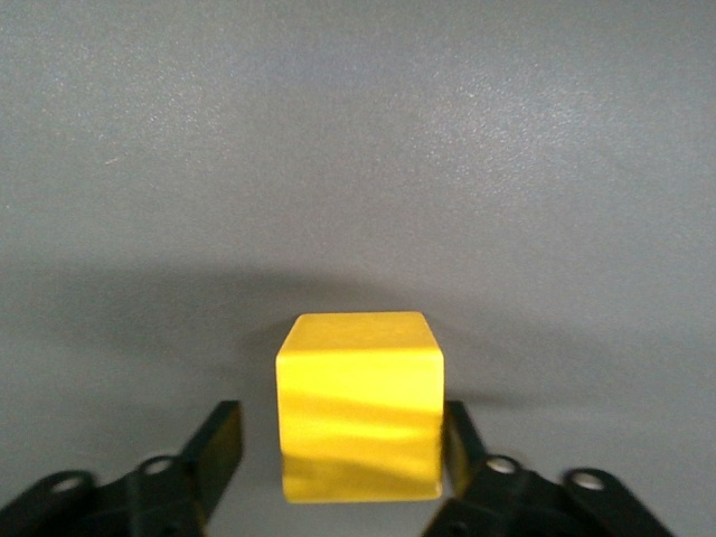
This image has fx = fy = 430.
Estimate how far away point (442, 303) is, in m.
0.175
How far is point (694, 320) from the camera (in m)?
0.177
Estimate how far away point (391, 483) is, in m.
0.129
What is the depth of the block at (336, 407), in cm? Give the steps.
Physical size ≈ 4.8 cm
Edge pixels: (279, 407), (442, 407)
Size in pixels = 442 − 279 = 163 px
Distance = focal length × physical size / size in pixels = 430 × 4.8 / 163 = 12.7 cm
